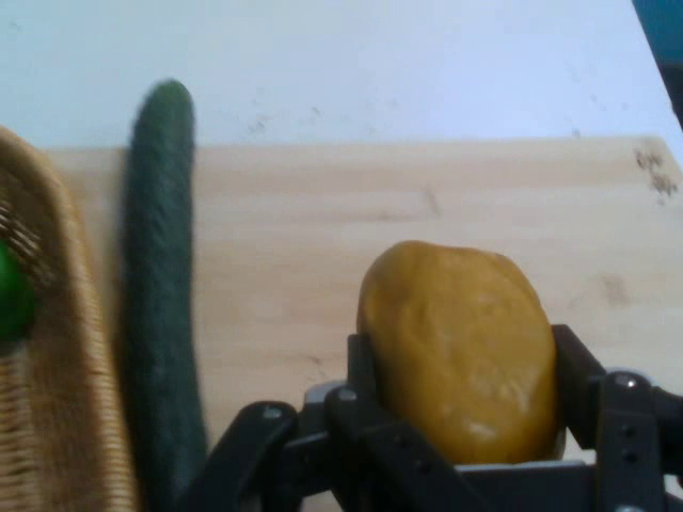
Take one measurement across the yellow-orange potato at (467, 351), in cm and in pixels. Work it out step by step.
Real size ≈ 4.4 cm
Endpoints: (374, 354), (554, 350)
Size in pixels = √((554 - 374)² + (354 - 350)²) = 180 px
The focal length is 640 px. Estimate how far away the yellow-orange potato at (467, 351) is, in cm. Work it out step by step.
Depth = focal length × real size / size in pixels = 640 × 4.4 / 180 = 15.6 cm
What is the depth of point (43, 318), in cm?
31.4
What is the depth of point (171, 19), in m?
0.497
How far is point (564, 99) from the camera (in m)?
0.480
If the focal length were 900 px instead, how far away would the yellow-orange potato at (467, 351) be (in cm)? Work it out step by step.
Depth = focal length × real size / size in pixels = 900 × 4.4 / 180 = 22.0 cm
